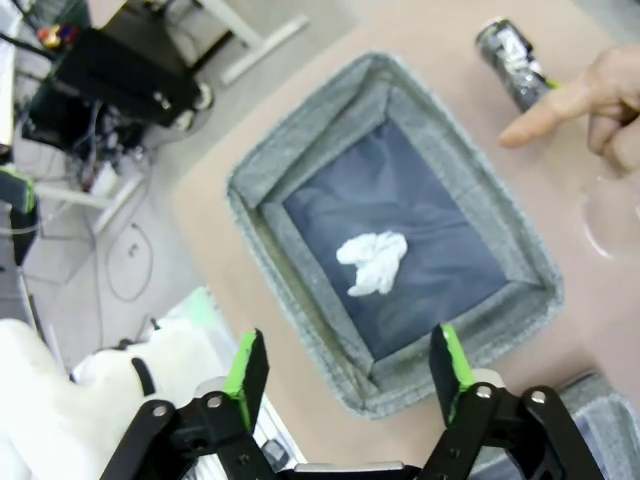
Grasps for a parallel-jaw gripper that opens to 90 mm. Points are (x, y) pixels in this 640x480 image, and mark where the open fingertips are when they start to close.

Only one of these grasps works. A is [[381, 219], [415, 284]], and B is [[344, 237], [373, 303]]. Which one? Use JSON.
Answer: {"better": "B", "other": "slips"}

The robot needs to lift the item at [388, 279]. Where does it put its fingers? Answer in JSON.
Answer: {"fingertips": [[374, 303], [380, 224]]}

